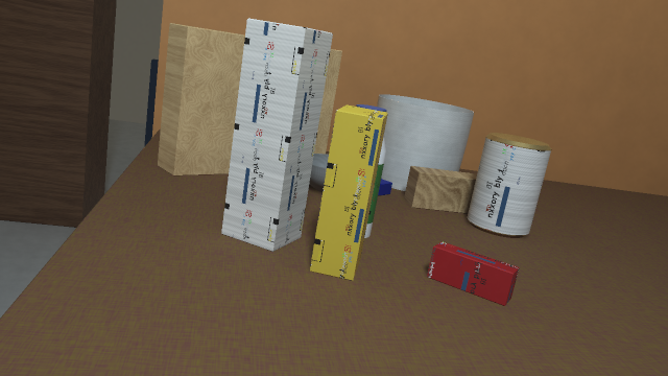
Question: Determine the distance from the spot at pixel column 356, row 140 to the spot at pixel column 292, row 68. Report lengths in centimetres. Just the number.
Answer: 8.1

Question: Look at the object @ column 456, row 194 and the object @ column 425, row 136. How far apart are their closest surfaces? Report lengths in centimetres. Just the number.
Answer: 3.5

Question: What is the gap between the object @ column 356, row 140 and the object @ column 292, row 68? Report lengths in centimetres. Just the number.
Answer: 2.9

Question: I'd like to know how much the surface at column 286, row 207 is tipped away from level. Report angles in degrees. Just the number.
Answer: 90

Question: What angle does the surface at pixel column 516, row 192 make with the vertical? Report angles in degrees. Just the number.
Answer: 0

